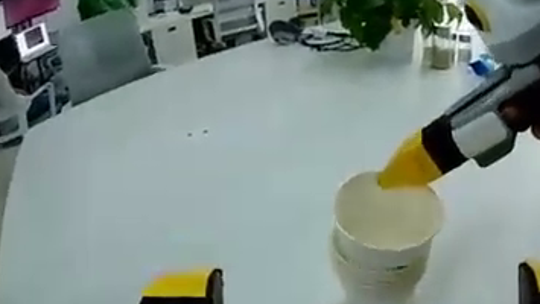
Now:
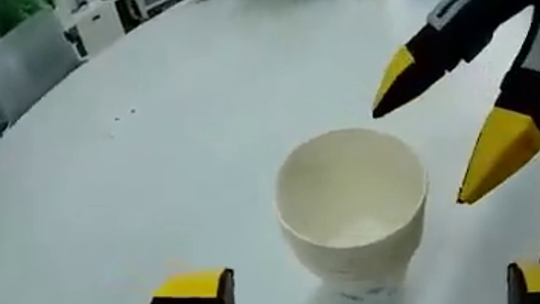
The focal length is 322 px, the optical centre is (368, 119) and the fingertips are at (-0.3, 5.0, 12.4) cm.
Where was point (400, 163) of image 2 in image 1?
[425, 201]
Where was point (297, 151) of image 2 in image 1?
[348, 182]
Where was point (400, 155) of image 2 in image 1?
[426, 196]
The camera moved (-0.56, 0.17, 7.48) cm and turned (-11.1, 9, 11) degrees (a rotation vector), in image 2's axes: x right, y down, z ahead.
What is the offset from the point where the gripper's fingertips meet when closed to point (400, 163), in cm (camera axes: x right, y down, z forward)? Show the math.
In image 1: (425, 201)
Lens distortion: too large to triangulate
Estimated depth ≈ 16.4 cm
Right of the camera = (x - centre x) × depth / focal length = (400 - 368) × 16.4 / 322 = 1.6 cm
Down from the camera = (y - centre y) × depth / focal length = (163 - 119) × 16.4 / 322 = 2.2 cm
Offset = (right, down, depth) - fingertips = (1.6, 2.2, 16.4) - (-0.3, 5.0, 12.4) = (1.9, -2.8, 4.0) cm
Between the fingers? no
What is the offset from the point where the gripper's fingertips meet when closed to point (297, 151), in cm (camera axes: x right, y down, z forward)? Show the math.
In image 1: (348, 182)
Lens distortion: too large to triangulate
Estimated depth ≈ 16.5 cm
Right of the camera = (x - centre x) × depth / focal length = (297 - 368) × 16.5 / 322 = -3.6 cm
Down from the camera = (y - centre y) × depth / focal length = (151 - 119) × 16.5 / 322 = 1.6 cm
Offset = (right, down, depth) - fingertips = (-3.6, 1.6, 16.5) - (-0.3, 5.0, 12.4) = (-3.3, -3.4, 4.1) cm
Between the fingers? no
